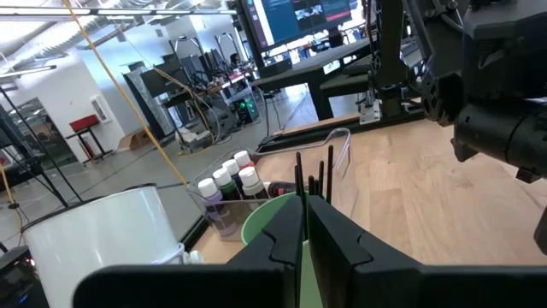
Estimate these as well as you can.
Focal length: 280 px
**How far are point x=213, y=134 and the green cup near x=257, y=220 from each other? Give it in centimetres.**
461.5 cm

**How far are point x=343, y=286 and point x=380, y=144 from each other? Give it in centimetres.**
57.9 cm

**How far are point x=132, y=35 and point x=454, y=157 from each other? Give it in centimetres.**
592.0 cm

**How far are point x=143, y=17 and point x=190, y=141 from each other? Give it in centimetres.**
256.3 cm

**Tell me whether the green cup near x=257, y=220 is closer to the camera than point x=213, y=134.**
yes

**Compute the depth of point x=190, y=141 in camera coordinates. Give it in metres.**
4.634 m

